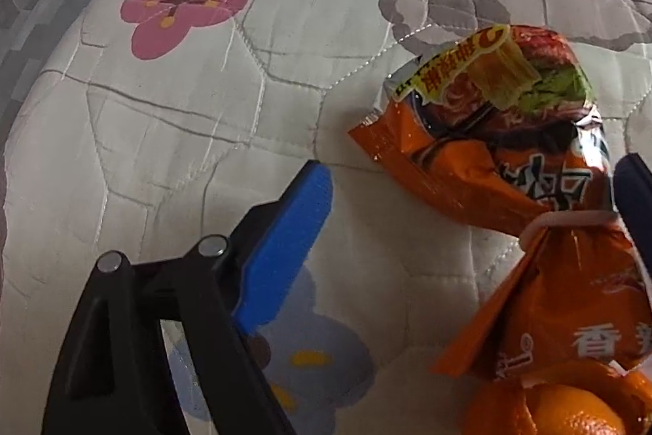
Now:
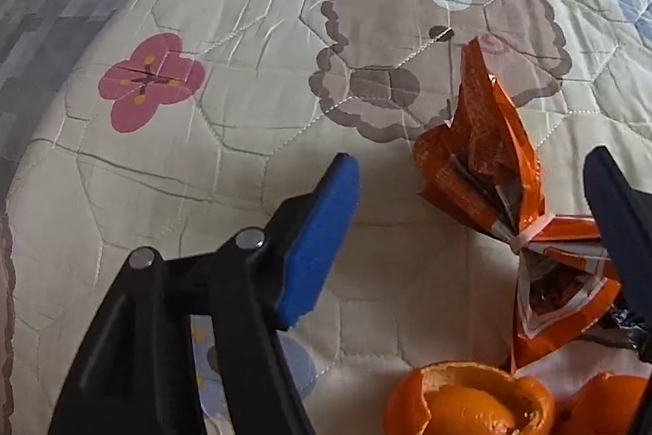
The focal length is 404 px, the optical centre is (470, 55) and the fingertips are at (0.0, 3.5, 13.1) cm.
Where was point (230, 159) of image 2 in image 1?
[275, 92]
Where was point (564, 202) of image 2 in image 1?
out of view
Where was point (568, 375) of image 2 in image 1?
out of view
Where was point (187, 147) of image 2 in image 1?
[222, 77]
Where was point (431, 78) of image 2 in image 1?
[521, 10]
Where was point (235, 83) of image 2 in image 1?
[287, 4]
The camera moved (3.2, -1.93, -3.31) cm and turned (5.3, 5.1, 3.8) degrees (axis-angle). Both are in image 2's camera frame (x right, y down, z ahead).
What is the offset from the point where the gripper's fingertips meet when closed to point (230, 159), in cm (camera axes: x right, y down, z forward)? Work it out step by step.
Same point in image 1: (275, 92)
Lens distortion: too large to triangulate
Depth by eye ≈ 18.1 cm
Right of the camera ≈ -12.8 cm
Down from the camera ≈ 5.5 cm
From the fingertips = (right, down, depth) - fingertips = (-12.8, 5.5, 18.1) - (0.0, 3.5, 13.1) = (-12.8, 2.0, 5.0) cm
Between the fingers? no
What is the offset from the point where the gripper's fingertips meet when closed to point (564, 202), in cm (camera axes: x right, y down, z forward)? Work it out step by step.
Same point in image 1: out of view, so can't triangulate
Depth by eye ≈ 20.3 cm
Right of the camera ≈ 5.0 cm
Down from the camera ≈ 7.9 cm
From the fingertips = (right, down, depth) - fingertips = (5.0, 7.9, 20.3) - (0.0, 3.5, 13.1) = (5.0, 4.4, 7.2) cm
Between the fingers? no
